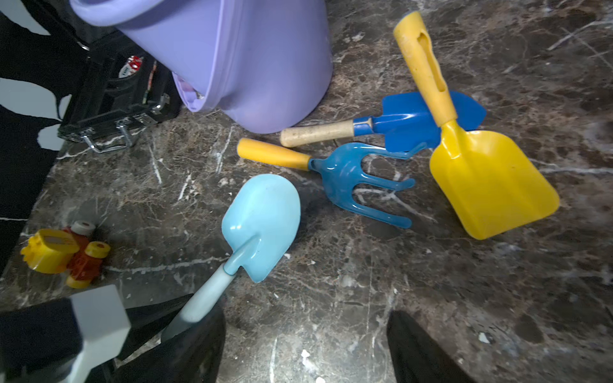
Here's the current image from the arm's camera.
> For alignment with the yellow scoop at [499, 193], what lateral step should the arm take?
6.5 inches right.
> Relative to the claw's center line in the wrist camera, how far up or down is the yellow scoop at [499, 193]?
0.3 inches up.
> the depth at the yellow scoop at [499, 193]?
Around 7.2 inches.
